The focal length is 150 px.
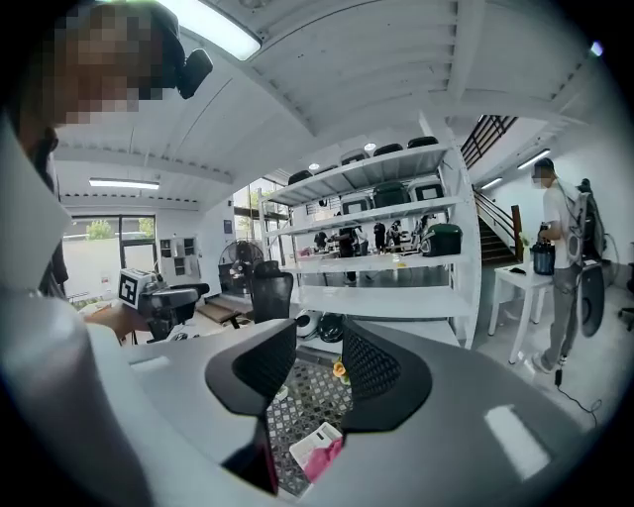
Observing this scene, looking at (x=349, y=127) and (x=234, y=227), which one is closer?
(x=349, y=127)

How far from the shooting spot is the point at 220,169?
236.5 cm

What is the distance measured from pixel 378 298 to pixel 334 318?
0.544m

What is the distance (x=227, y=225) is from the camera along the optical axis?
182.42 inches

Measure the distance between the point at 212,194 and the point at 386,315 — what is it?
4.294 m

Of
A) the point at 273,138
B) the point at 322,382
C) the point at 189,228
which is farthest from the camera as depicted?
the point at 189,228

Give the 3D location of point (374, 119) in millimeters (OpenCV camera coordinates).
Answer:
(710, -1605, 1444)

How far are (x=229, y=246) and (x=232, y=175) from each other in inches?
96.88

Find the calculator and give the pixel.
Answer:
[314,443]

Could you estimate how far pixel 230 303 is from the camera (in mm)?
3109

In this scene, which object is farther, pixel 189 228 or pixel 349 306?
pixel 189 228

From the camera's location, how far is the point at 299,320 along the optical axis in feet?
5.600

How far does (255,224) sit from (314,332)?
17.859 feet

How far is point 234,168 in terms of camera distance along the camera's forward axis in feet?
8.054

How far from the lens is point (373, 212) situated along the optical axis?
1071mm

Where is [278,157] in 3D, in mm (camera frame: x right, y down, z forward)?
(-645, -1495, 2209)

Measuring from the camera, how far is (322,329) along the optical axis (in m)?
1.494

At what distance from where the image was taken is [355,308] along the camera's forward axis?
4.208 feet
